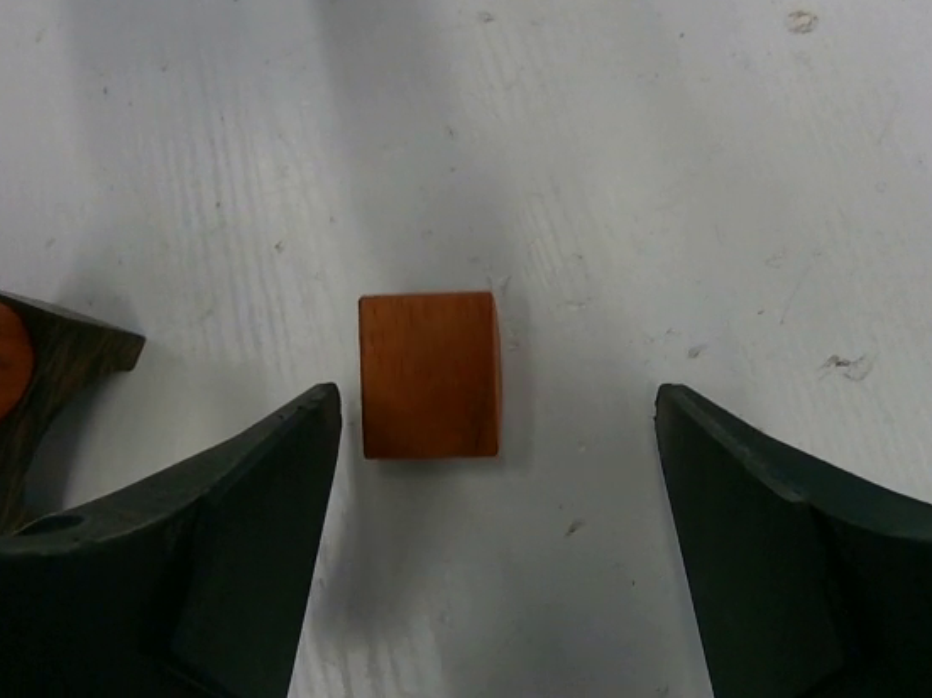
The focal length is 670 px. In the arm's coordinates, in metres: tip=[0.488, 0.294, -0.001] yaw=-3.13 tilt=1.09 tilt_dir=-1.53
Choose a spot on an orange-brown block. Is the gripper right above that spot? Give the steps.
Orange-brown block: at (430, 347)
Going straight down, the gripper lands at: (503, 382)
Error right in the image ~ -0.015 m
Error up in the image ~ 0.006 m
Image right, in the arm's axes = (cos(yaw), sin(yaw)) = (cos(-3.13), sin(-3.13)) = (-1.000, -0.012)
Image up, in the arm's axes = (-sin(yaw), cos(yaw)) = (0.012, -1.000)
Move = error right * image right + error up * image up = -0.015 * (-1.000, -0.012) + 0.006 * (0.012, -1.000) = (0.015, -0.006) m
New position = tip + move = (0.488, 0.294) + (0.015, -0.006) = (0.503, 0.288) m
Distance to move = sqrt(0.015**2 + (-0.006)**2) = 0.016 m
Lined up (within 0.02 m)? 0.016 < 0.02, so yes
